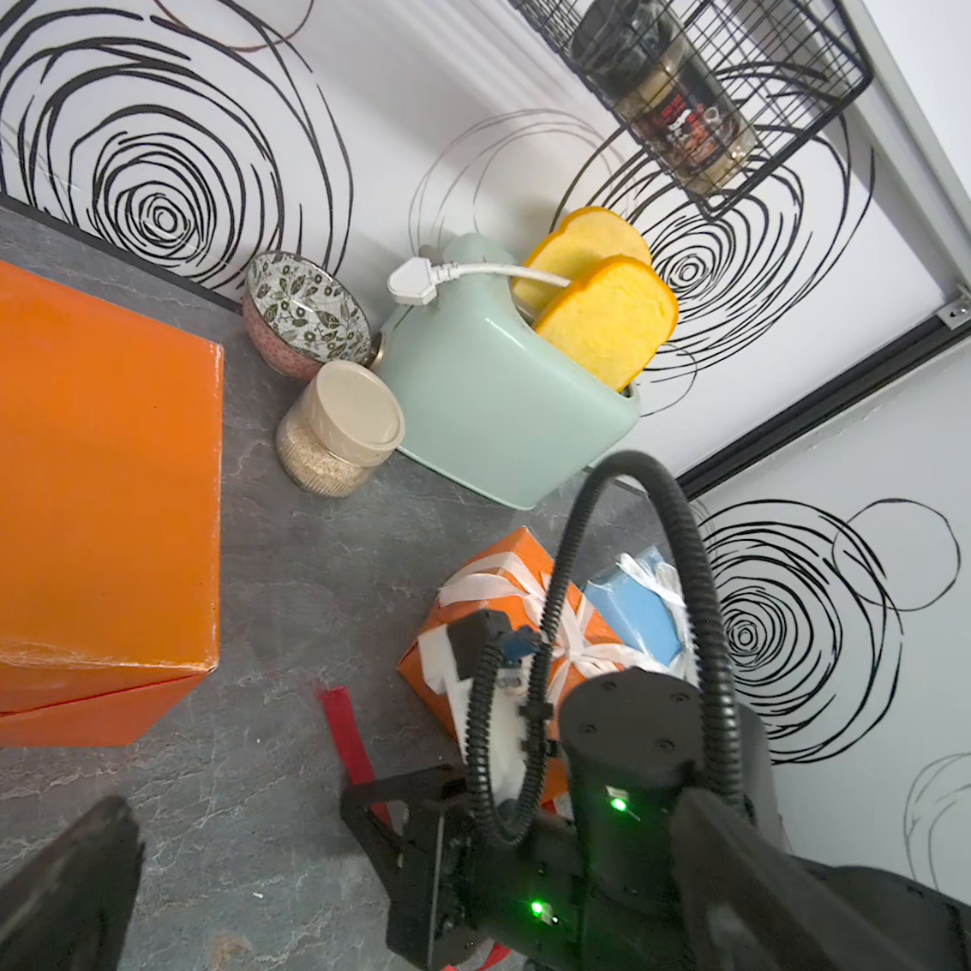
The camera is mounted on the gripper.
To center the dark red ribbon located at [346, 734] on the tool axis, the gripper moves 36mm to the left and 214mm down.
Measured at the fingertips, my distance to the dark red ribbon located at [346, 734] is 298mm.
